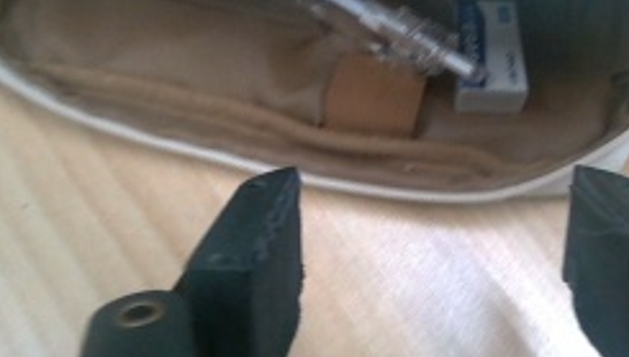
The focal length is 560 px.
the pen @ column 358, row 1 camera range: 0.168m
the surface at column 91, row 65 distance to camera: 0.190m
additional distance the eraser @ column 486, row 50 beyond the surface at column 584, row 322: 0.068m
